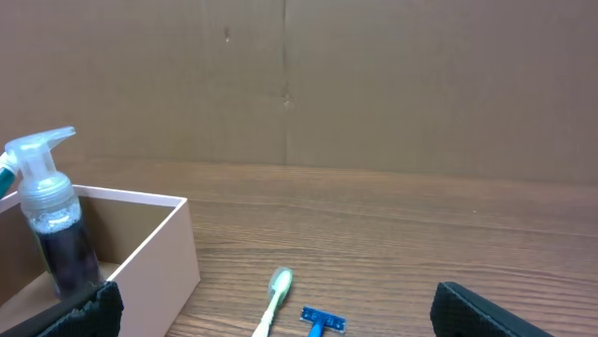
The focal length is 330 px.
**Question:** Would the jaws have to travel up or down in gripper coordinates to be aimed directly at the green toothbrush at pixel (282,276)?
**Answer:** down

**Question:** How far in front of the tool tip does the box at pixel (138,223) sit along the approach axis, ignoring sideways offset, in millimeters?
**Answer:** around 225 mm

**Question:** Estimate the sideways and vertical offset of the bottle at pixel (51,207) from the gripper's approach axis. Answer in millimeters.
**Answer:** 203 mm left, 75 mm down

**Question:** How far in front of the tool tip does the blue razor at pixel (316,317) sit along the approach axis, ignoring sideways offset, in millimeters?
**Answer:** around 152 mm

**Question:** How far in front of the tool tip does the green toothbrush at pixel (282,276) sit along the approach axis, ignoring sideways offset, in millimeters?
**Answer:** around 194 mm

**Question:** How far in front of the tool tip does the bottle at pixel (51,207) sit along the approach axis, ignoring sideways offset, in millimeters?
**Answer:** around 187 mm

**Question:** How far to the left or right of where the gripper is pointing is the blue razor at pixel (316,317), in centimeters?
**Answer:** 4.1 cm right

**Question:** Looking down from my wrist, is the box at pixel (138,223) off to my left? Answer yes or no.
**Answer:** yes

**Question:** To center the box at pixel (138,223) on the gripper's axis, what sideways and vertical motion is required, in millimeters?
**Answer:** 143 mm left, 114 mm down

